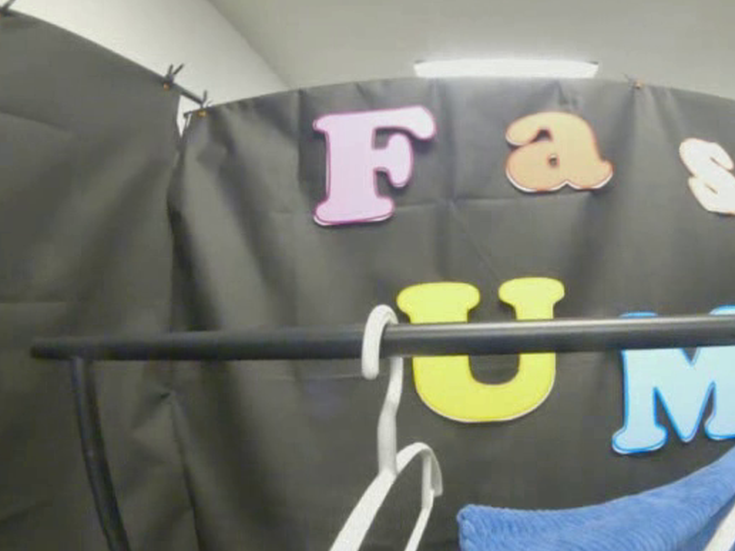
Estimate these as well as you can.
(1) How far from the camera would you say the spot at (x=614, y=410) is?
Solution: 29.2 in
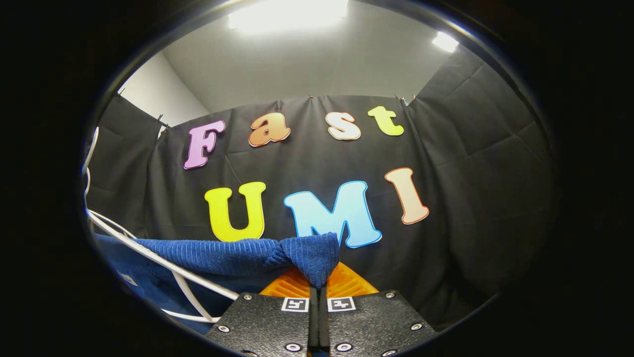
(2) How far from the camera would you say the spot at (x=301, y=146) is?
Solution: 28.7 in
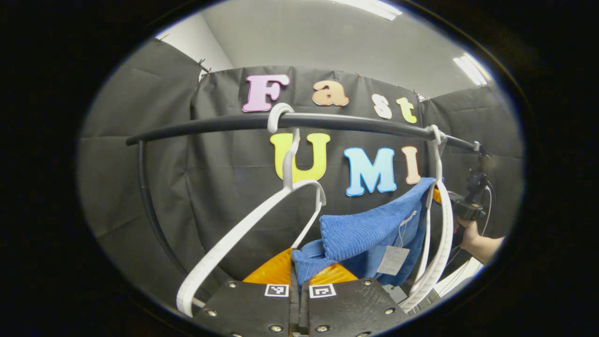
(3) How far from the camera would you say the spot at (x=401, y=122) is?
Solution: 36.3 in
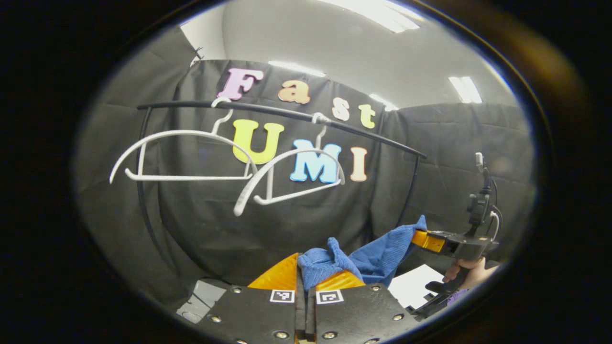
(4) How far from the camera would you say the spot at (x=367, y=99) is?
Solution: 48.3 in
